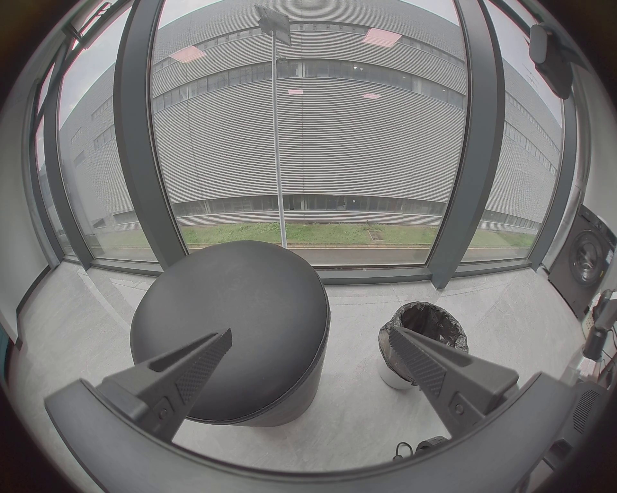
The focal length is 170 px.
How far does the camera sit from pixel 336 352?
518mm

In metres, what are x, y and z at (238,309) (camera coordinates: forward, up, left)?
(0.188, -0.076, 0.086)

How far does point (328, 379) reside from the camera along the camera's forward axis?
0.44 metres

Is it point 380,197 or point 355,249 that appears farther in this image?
point 355,249

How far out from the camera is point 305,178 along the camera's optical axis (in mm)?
612

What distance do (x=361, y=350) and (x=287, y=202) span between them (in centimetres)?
63.7

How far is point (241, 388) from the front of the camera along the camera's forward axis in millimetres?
120

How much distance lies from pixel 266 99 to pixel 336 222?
55.5 cm

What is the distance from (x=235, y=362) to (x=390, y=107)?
0.79 m

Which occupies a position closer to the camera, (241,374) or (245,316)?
(241,374)

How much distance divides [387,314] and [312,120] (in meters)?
0.81

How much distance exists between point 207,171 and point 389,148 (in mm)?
731

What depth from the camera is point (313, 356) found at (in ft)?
0.51

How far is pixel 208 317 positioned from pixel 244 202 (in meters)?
0.58

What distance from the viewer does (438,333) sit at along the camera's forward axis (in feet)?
1.18

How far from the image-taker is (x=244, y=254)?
26.6 centimetres

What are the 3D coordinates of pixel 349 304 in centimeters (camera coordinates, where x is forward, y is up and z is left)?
(69.6, -25.0, -17.9)

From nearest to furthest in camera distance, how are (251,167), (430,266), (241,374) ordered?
(241,374), (251,167), (430,266)

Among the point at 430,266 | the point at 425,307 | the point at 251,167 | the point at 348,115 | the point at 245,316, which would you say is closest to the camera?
the point at 245,316

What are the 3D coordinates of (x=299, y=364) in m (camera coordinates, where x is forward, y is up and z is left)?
(0.147, -0.118, 0.010)

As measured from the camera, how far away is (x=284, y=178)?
0.61 m

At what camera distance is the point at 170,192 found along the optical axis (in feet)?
2.01
